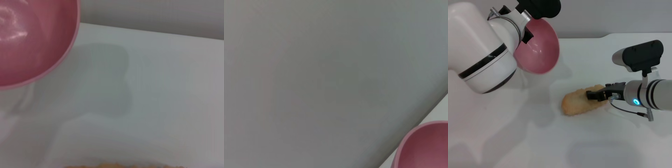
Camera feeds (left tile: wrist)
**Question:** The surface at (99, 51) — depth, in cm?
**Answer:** About 37.5 centimeters.

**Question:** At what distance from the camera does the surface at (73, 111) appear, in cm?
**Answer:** About 30.9 centimeters.

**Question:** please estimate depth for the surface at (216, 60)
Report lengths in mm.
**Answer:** About 344 millimeters.

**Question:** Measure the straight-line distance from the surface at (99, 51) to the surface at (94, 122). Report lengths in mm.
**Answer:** About 136 millimeters.

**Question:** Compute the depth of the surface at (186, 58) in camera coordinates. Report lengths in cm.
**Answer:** About 35.2 centimeters.

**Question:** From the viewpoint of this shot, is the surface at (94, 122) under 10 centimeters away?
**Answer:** No.

